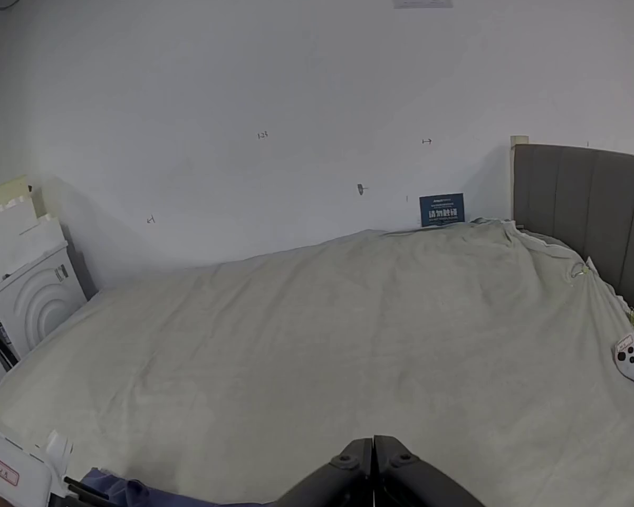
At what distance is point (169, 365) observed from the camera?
1.914ft

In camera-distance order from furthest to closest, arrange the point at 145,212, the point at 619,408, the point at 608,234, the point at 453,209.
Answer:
the point at 145,212, the point at 453,209, the point at 608,234, the point at 619,408

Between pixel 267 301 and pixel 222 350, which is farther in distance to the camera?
pixel 267 301

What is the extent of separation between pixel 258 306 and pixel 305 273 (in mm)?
197

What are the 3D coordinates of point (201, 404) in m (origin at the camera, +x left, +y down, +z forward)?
(0.211, 0.246, 0.454)

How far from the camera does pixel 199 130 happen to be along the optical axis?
1173 millimetres

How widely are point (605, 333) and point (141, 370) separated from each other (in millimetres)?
937

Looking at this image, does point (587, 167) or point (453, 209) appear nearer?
point (587, 167)

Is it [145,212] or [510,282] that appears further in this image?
[145,212]

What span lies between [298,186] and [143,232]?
0.827m

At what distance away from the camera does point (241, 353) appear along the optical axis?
565mm

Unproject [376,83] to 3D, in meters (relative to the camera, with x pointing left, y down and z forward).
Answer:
(-0.191, -0.647, 1.017)

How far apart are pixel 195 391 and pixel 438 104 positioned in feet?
3.841

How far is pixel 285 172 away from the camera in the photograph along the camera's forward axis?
46.65 inches

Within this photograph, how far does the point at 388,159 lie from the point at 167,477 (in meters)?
1.143

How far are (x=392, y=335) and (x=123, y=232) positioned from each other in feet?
4.865

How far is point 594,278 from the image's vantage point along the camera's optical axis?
44.1 cm

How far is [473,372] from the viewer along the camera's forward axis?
0.366 m

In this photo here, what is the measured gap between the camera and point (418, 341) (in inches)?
18.35

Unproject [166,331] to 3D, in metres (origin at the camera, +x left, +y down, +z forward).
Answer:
(0.417, 0.189, 0.744)

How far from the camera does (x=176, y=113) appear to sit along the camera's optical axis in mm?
1160

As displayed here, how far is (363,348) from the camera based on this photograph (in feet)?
1.609

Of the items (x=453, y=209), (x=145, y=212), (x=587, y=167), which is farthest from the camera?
(x=145, y=212)
